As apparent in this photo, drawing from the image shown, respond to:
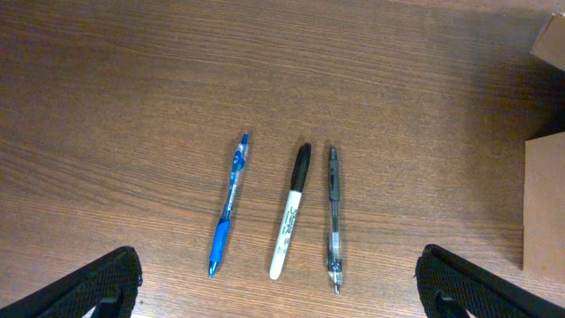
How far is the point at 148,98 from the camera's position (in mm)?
309

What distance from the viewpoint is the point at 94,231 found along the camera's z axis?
0.286 m

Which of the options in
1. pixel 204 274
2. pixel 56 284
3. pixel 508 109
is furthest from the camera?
pixel 508 109

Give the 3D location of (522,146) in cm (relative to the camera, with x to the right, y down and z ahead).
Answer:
(25.3, -1.4, 30.0)

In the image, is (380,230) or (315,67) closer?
(380,230)

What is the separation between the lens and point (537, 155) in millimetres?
282

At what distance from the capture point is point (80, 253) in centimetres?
28.3

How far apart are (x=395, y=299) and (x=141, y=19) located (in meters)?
0.403

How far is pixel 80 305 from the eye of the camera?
68 mm

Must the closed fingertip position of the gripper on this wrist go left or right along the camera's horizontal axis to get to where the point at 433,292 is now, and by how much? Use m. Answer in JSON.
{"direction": "right", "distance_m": 0.046}

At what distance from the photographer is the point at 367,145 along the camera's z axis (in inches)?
11.83

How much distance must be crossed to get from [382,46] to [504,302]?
0.310m

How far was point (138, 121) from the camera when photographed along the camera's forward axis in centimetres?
30.5

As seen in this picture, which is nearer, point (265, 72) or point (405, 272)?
point (405, 272)

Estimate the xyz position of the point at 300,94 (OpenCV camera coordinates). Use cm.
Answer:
(1.9, -7.1, 31.0)

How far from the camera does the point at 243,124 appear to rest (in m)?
0.304

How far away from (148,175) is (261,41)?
0.619 feet

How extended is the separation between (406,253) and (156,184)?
0.859 ft

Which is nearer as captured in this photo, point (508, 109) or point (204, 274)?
point (204, 274)

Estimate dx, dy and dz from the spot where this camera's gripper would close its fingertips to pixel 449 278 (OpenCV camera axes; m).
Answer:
(0.046, -0.001, -0.018)

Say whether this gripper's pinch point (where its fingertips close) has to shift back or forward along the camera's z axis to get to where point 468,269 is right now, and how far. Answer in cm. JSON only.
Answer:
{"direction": "back", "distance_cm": 2.2}

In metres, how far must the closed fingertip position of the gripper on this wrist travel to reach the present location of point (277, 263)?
0.189

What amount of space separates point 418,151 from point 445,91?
76mm

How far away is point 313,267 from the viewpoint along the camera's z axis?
0.281 m

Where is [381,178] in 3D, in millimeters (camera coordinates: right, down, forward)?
(102, 20, 295)

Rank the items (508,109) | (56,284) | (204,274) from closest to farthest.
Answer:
(56,284)
(204,274)
(508,109)

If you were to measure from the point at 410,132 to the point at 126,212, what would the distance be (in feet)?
1.000
